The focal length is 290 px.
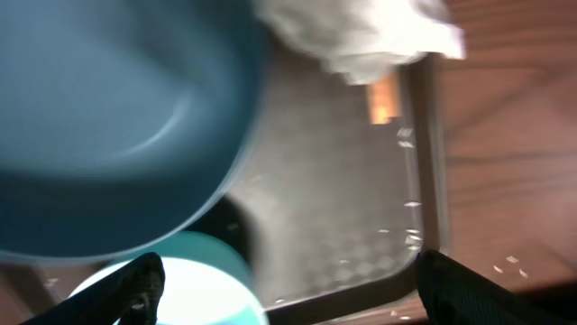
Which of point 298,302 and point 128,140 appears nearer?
point 128,140

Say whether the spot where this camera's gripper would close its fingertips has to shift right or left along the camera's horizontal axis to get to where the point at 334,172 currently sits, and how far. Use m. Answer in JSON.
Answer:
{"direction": "right", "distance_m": 0.030}

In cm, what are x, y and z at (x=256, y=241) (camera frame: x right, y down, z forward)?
(-2.5, 5.7, 21.2)

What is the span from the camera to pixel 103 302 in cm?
6.5

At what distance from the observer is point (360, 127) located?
191mm

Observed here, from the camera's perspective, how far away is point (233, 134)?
0.148 m

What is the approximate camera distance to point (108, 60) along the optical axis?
0.162m

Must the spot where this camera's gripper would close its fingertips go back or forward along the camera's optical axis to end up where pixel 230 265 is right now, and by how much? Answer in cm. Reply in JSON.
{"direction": "forward", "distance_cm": 8.4}

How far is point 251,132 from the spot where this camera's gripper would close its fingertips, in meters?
0.065

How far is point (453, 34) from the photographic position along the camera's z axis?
14.4 cm

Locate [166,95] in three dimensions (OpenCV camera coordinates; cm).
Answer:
(-7.3, -4.0, 17.0)

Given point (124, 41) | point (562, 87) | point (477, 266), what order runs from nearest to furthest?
point (124, 41) < point (562, 87) < point (477, 266)

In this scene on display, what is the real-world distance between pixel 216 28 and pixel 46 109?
0.110m

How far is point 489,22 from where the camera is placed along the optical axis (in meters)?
0.179

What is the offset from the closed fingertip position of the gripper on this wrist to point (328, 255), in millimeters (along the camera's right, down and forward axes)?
(29, 36, 127)

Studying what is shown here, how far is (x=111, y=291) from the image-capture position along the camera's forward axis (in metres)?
0.068

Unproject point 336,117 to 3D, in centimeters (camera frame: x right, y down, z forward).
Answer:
(2.9, -2.9, 18.8)

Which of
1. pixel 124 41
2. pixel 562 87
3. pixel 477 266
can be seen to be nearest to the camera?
pixel 124 41

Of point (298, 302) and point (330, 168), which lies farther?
point (298, 302)

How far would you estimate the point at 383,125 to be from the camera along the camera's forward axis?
192 millimetres

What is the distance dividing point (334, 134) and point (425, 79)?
67mm

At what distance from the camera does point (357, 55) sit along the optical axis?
0.153 m

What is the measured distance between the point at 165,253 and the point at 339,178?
11.7 centimetres

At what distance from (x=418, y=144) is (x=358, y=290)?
12.5 cm

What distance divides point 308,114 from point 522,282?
0.244 meters

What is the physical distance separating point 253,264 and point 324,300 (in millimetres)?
67

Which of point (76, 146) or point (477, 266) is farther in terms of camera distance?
point (477, 266)
